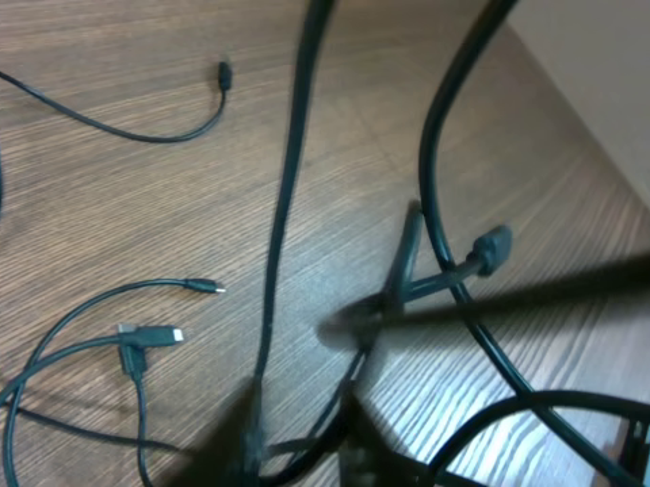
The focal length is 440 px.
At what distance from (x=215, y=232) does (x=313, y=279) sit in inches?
3.17

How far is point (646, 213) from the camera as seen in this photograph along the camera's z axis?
0.719 meters

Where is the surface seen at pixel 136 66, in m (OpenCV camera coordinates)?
(-0.143, -0.134, 0.325)

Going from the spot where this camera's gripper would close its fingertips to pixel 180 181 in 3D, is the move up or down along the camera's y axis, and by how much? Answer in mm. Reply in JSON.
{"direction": "up", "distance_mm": 77}

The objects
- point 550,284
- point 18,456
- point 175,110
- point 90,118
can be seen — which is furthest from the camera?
point 550,284

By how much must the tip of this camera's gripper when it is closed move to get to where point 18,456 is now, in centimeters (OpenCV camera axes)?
(-14.1, 6.7, 10.5)

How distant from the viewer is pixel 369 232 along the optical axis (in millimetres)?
381

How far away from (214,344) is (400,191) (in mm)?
236

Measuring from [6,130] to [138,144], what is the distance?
0.077 m

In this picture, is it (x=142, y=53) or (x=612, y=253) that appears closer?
(x=142, y=53)

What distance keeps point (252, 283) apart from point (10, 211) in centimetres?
15.0

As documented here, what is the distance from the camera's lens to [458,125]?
20.79 inches

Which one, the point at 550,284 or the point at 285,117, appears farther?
the point at 550,284

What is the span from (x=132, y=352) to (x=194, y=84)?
0.215 metres

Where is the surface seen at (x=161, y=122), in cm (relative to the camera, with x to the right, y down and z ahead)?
(-12.0, -8.9, 31.7)

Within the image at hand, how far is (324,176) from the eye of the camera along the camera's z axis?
14.97 inches

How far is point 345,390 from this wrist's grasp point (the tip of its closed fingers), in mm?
224

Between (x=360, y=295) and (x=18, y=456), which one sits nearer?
(x=18, y=456)

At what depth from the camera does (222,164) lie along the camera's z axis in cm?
33.0

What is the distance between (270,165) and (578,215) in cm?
44.9

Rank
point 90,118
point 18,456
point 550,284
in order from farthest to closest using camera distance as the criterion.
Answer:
point 550,284
point 90,118
point 18,456

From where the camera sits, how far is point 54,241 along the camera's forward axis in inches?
9.70

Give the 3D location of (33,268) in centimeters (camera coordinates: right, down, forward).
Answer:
(-16.2, 1.4, 23.5)

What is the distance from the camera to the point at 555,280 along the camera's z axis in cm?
50.1

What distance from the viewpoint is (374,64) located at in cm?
49.1

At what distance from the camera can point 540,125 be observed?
650mm

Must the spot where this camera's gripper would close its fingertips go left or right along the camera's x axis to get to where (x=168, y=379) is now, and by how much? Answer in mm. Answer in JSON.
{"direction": "left", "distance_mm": 85}
